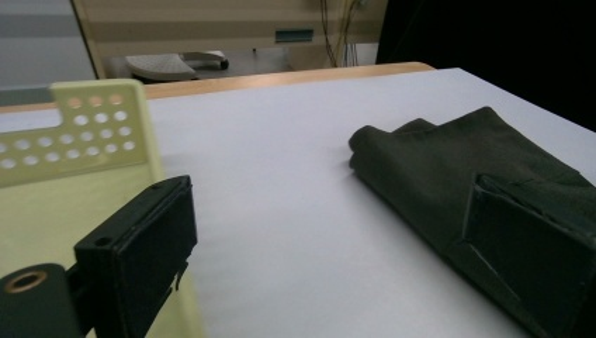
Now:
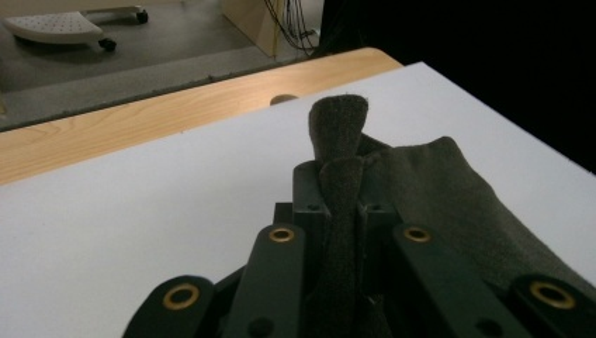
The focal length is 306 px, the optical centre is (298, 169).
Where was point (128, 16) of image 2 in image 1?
[213, 64]
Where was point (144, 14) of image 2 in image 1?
[226, 62]
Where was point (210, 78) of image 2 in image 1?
hidden
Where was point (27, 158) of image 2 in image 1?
[196, 93]
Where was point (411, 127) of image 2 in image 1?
[445, 97]
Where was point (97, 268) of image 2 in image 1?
[247, 130]
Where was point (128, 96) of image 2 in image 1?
hidden
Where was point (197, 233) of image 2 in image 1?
[301, 125]
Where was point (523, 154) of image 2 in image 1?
[537, 118]
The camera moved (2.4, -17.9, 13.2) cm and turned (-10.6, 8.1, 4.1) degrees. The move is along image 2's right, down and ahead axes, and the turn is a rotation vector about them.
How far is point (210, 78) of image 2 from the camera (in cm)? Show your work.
In image 1: hidden, so can't triangulate
Estimated depth ≈ 142.3 cm
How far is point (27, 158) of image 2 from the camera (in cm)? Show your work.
In image 1: (196, 93)
Lens distortion: small
With the camera's turn undone = (196, 93) rotated by (10.6, -8.1, -4.1) degrees = (128, 32)
Disparity in y = 32 - 158 = -126 px
Pixels from centre = 32 - 169 = -137 px
Depth = (focal length × move down - pixels from centre × move ahead) / disparity = (306 × (-17.9) - (-137) × 13.2) / (-126) = (-5477.4 - (-1808.4)) / (-126) = -3669 / (-126) = 29.1 cm
